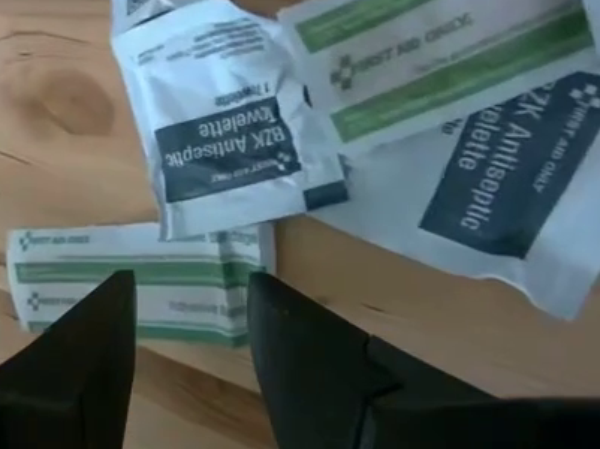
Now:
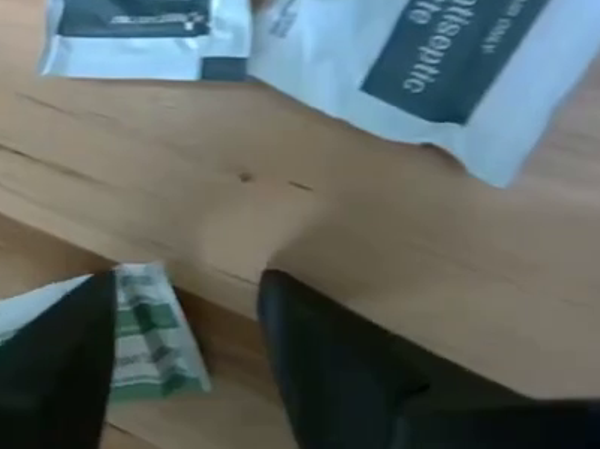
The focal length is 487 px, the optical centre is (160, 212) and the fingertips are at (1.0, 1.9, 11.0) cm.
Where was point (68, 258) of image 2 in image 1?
[170, 372]
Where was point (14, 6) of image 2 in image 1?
[107, 161]
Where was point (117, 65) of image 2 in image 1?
[227, 215]
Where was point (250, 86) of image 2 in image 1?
[320, 225]
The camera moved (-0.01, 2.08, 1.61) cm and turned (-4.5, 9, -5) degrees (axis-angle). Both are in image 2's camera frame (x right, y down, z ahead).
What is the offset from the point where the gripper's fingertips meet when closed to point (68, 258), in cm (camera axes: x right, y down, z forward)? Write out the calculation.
Match in image 1: (170, 372)
Lens distortion: small
Corrected for the turn = (170, 372) rotated by (4.5, -9, 5) degrees = (82, 329)
Parallax in y = 329 - 258 = 71 px
Pixels from centre = 329 - 212 = 117 px
Depth = (focal length * move down - pixels from centre * move ahead) / parallax = (487 * 2.08 - 117 * 1.61) / 71 = (1012.96 - 188.37) / 71 = 824.59 / 71 = 11.6 cm
Right of the camera = (x - centre x) * depth / focal length = (68 - 160) * 11.6 / 487 = -2.2 cm
Down from the camera = (y - centre y) * depth / focal length = (258 - 212) * 11.6 / 487 = 1.1 cm
From the fingertips = (right, down, depth) - fingertips = (-2.2, 1.1, 11.6) - (1.0, 1.9, 11.0) = (-3.2, -0.8, 0.6) cm
Would the fingertips close on that exact spot? maybe
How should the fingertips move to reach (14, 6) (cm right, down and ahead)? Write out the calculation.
Match in image 1: (107, 161)
Lens distortion: small
Corrected for the turn = (107, 161) rotated by (4.5, -9, 5) degrees = (33, 112)
Parallax in y = 112 - 6 = 106 px
Pixels from centre = 112 - 212 = -100 px
Depth = (focal length * move down - pixels from centre * move ahead) / parallax = (487 * 2.08 - (-100) * 1.61) / 106 = (1012.96 - (-161)) / 106 = 1173.96 / 106 = 11.1 cm
Right of the camera = (x - centre x) * depth / focal length = (14 - 160) * 11.1 / 487 = -3.3 cm
Down from the camera = (y - centre y) * depth / focal length = (6 - 212) * 11.1 / 487 = -4.7 cm
From the fingertips = (right, down, depth) - fingertips = (-3.3, -4.7, 11.1) - (1.0, 1.9, 11.0) = (-4.3, -6.6, 0.1) cm
Would the fingertips close on that exact spot? no
